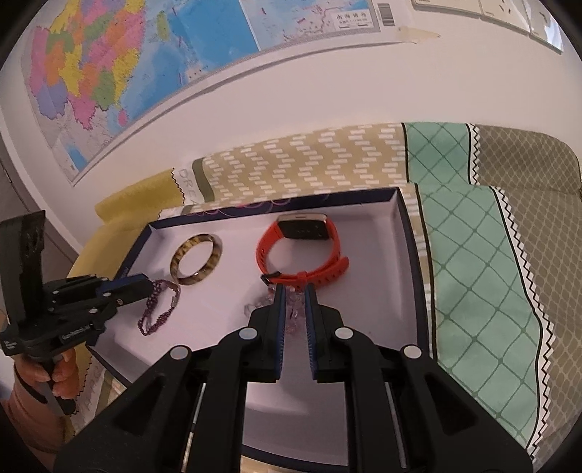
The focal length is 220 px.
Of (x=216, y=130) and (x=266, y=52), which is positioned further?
(x=216, y=130)

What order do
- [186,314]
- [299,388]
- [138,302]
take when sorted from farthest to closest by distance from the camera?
[138,302] > [186,314] > [299,388]

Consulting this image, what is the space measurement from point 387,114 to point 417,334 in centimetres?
22.6

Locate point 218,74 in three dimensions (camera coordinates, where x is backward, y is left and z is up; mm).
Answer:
(-214, 93, 198)

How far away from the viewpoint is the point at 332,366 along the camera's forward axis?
0.065 metres

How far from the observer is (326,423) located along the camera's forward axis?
0.092m

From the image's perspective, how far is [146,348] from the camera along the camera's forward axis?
0.520 ft

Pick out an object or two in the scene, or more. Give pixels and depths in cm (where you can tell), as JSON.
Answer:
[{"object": "clear crystal bracelet", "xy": [293, 309]}, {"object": "orange watch", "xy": [320, 274], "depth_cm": 14.7}, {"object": "map", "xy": [145, 54]}]

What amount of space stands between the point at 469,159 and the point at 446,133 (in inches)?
1.74

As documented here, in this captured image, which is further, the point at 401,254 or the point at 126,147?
the point at 126,147

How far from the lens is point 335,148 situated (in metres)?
0.241

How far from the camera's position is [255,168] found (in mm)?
285

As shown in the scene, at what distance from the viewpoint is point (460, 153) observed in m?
0.194

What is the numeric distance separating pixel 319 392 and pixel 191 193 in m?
0.337

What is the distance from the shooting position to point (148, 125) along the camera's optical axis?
0.284 metres

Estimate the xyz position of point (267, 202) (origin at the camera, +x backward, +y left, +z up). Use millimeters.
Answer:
(-199, 23, 28)

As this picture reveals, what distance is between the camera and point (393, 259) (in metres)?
0.153

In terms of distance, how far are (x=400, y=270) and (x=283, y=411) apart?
12.3cm
